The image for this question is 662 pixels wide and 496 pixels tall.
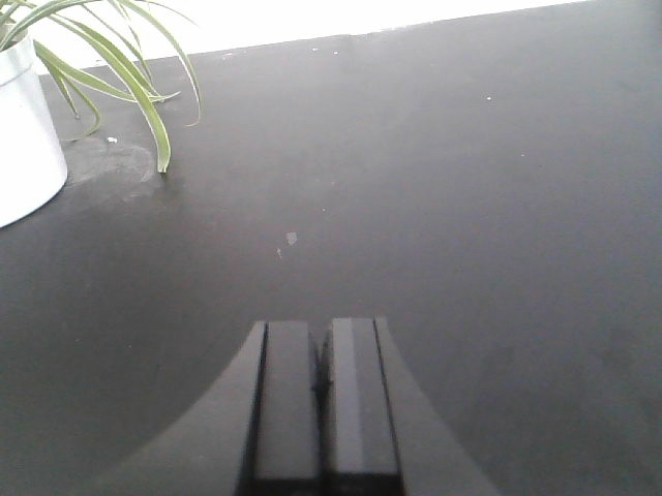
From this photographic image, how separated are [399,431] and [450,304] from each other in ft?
0.739

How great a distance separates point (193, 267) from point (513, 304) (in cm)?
21.0

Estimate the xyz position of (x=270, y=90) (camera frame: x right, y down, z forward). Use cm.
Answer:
(-6.0, -16.3, 61.4)

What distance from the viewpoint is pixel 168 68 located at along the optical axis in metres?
0.732

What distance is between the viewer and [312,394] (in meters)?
0.095

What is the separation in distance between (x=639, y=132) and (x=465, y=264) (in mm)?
216

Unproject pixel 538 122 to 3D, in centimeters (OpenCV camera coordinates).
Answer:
(19.2, -9.1, 45.4)

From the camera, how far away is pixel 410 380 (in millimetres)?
95

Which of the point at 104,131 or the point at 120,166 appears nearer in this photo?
the point at 120,166

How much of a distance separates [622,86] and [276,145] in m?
0.333

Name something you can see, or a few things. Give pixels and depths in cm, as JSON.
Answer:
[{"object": "bench", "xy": [465, 207], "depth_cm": 36.9}]

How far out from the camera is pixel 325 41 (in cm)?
73.6

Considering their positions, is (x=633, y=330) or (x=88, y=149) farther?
(x=88, y=149)

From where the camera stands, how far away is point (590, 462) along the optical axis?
8.44 inches

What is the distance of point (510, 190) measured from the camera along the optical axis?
37.7 centimetres

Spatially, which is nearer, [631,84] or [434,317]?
[434,317]

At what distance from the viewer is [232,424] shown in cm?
8.0

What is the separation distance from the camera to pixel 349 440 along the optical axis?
0.267 ft
